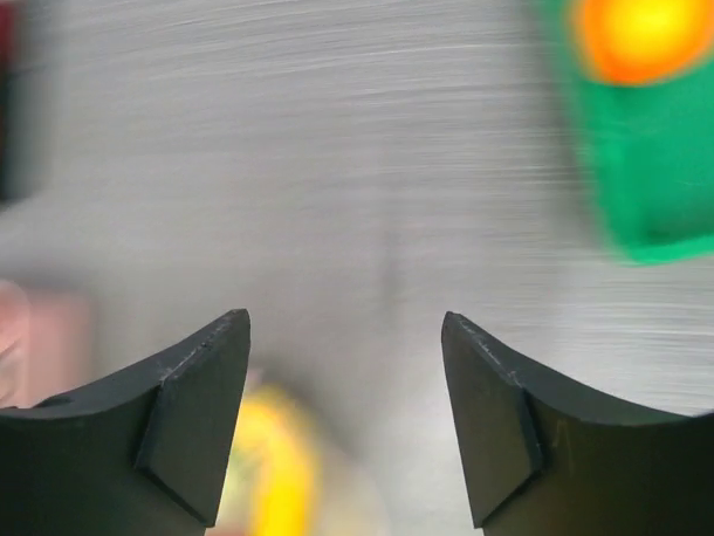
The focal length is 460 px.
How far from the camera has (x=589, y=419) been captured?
6.1cm

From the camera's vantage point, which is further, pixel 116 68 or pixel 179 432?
pixel 116 68

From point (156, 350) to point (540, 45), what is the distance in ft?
1.330

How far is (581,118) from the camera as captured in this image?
1.094 feet

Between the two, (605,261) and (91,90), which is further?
(91,90)

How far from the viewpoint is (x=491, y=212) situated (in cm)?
34.8

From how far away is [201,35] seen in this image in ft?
1.317

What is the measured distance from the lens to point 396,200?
36.4 cm

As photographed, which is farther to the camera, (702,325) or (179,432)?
(702,325)

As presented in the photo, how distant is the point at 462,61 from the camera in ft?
1.156

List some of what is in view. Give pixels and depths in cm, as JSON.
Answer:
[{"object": "green tray", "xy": [667, 176], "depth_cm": 32.0}, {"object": "orange", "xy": [644, 27], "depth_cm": 26.8}]

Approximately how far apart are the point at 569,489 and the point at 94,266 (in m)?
0.457

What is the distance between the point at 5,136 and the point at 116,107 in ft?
0.406

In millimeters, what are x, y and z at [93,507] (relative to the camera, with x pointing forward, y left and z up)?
(64, 37, -34)

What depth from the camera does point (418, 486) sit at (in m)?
0.359

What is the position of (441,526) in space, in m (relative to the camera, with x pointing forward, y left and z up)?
(0.354, -0.066, -0.201)

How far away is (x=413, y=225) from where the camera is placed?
0.360 meters

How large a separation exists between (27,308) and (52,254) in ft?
0.196
